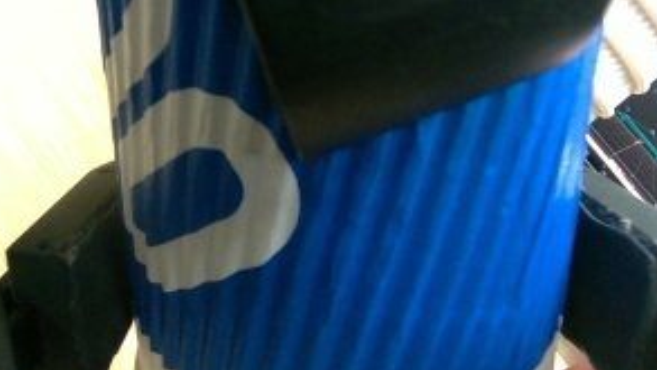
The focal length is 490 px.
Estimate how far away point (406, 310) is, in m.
0.052
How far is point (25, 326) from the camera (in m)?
0.063
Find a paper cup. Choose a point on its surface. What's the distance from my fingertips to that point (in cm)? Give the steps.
Where the fingertips would meet: at (333, 184), depth ≈ 11.2 cm
Paper cup: at (350, 274), depth ≈ 5.1 cm
Forward = object depth - fingertip depth = 5.1 - 11.2 = -6.1 cm
Right of the fingertips ≈ -0.3 cm
Down from the fingertips ≈ 0.6 cm
Total distance = sqrt(forward^2 + right^2 + down^2) = sqrt((-6.1)^2 + (-0.3)^2 + 0.6^2) = 6.1 cm
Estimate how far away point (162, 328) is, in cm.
6.5
